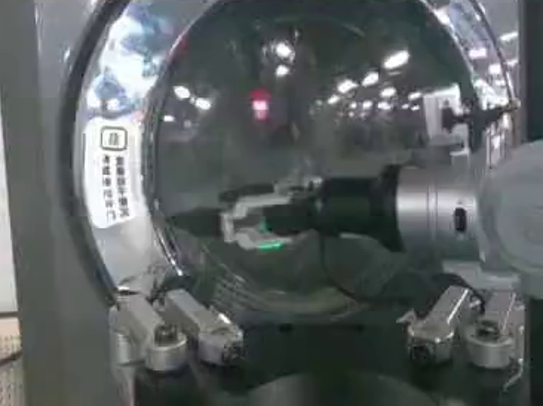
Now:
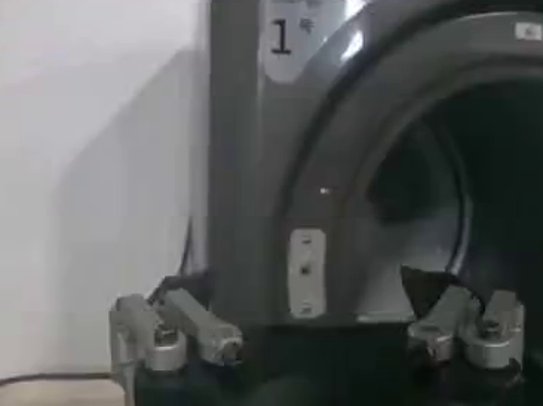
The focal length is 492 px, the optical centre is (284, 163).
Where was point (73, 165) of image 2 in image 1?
out of view
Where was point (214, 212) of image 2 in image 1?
[6, 120]
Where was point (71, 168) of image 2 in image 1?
out of view
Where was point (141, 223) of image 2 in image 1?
hidden
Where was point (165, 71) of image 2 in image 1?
hidden
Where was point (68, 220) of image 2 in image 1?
out of view
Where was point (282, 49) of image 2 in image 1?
out of view
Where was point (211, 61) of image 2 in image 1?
out of view
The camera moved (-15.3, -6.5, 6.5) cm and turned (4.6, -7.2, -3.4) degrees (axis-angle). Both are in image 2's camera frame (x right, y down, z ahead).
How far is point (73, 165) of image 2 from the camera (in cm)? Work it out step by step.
Match in image 1: out of view, so can't triangulate
Depth by eye ~ 119.0 cm
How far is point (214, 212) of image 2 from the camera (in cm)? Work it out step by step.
Match in image 1: (6, 120)
Lens distortion: small
Without the rotation = (6, 120) rotated by (-4.6, 7.2, 3.4) degrees = (85, 147)
Disparity in x = 85 - 214 = -129 px
Pixels from centre = 85 - 284 = -199 px
Depth = (focal length * move right - pixels from centre * move ahead) / disparity = (492 * (-15.3) - (-199) * 6.5) / (-129) = (-7527.6 - (-1293.5)) / (-129) = -6234.1 / (-129) = 48.3 cm
